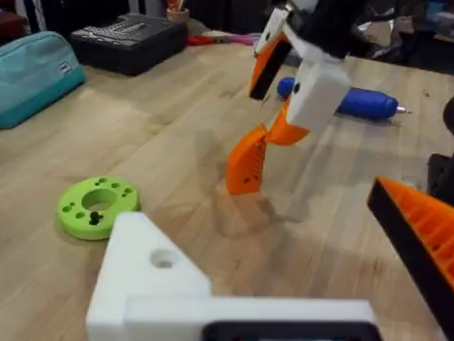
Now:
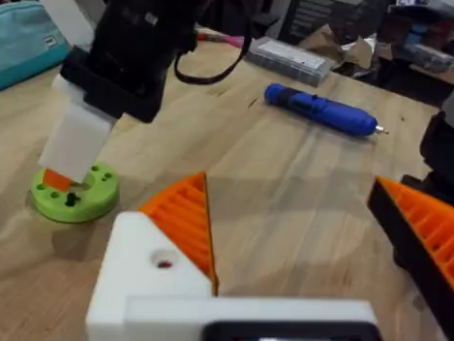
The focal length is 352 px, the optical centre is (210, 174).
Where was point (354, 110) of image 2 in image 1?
[373, 94]
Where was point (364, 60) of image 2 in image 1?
[383, 38]
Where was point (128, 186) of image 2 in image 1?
[148, 199]
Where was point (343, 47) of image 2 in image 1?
[359, 28]
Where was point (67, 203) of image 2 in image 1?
[91, 222]
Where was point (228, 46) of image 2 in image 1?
[240, 46]
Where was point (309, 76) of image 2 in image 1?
hidden
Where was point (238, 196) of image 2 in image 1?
[258, 196]
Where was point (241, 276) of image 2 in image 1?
[266, 277]
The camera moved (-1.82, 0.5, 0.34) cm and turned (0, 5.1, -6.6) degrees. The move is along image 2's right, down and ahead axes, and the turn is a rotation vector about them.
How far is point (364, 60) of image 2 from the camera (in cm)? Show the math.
In image 1: (383, 38)
Lens distortion: small
Corrected for the turn = (383, 38) rotated by (0, -5.1, 6.6) degrees = (359, 62)
Disparity in x = 359 - 364 = -5 px, too small to triangulate
Depth ≈ 152.3 cm
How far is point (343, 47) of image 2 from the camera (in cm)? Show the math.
In image 1: (359, 28)
Lens distortion: small
Corrected for the turn = (359, 28) rotated by (0, -5.1, 6.6) degrees = (338, 49)
Disparity in x = 338 - 343 = -5 px, too small to triangulate
Depth ≈ 157.9 cm
